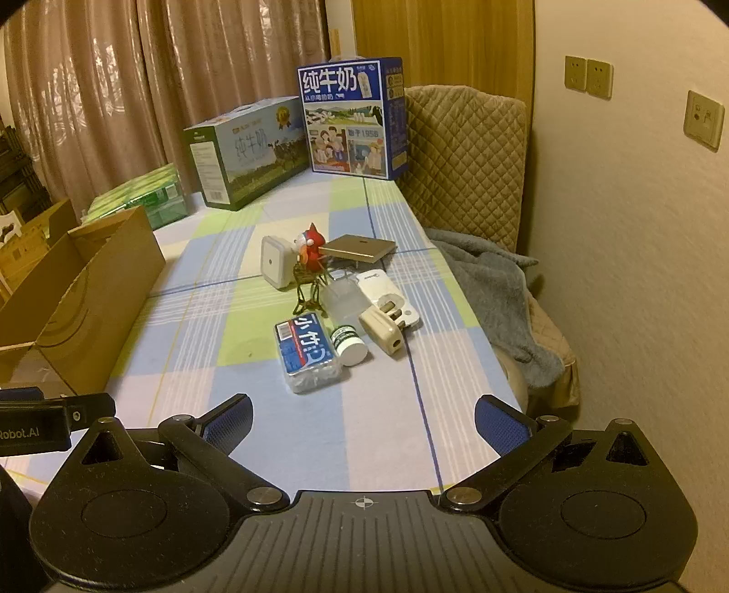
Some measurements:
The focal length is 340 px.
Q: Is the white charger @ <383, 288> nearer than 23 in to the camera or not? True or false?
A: true
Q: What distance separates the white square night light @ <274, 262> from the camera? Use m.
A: 0.458 m from the camera.
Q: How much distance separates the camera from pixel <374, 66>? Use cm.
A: 55.0 cm or so.
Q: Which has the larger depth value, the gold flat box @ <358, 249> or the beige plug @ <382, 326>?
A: The gold flat box sits farther back.
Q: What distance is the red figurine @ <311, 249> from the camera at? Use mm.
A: I'd say 479 mm.
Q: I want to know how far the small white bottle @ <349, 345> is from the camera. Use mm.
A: About 343 mm from the camera.
